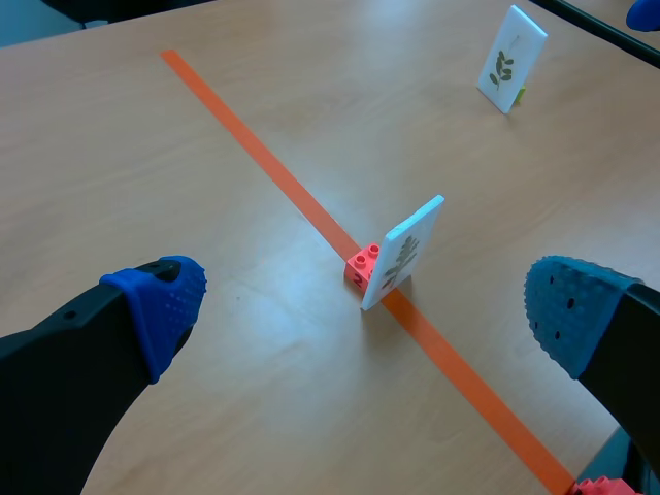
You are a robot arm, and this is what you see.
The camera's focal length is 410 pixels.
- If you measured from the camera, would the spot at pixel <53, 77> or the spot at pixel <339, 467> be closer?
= spot at pixel <339, 467>
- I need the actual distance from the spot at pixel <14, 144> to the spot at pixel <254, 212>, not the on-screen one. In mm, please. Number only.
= 243
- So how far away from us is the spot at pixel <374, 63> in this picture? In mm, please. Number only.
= 502
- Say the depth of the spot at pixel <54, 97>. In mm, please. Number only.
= 422
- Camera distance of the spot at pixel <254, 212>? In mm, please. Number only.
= 359
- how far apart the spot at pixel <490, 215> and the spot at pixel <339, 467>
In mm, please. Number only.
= 257
